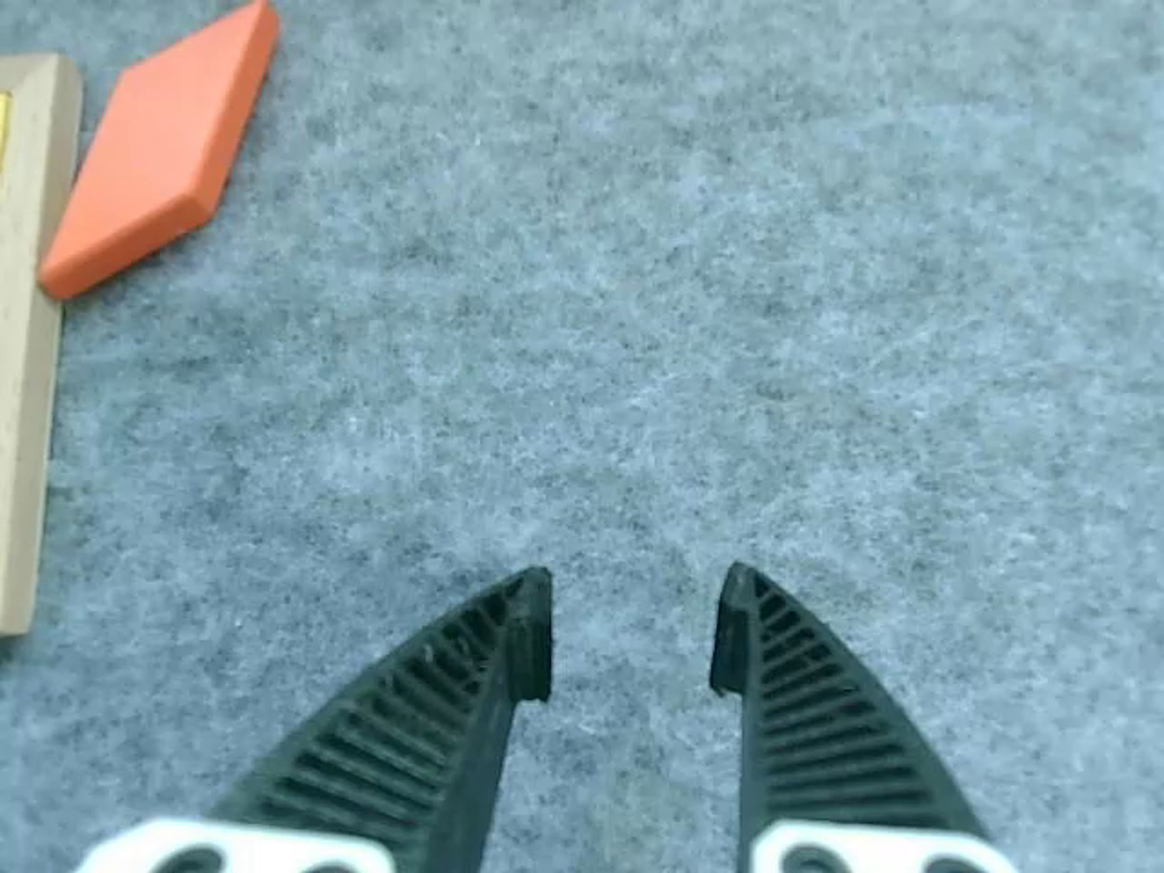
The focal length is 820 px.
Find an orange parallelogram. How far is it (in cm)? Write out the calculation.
Location: (166, 148)
Edges: (101, 125), (229, 177)
Apparent size = sqrt((229 - 101)^2 + (177 - 125)^2) = 138 px
Actual size ≈ 2.7 cm
Depth = focal length * actual size / apparent size = 820 * 2.7 / 138 = 16.0 cm
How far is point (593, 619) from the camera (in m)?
0.14
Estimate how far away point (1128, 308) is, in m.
0.15
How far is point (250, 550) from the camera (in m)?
0.15
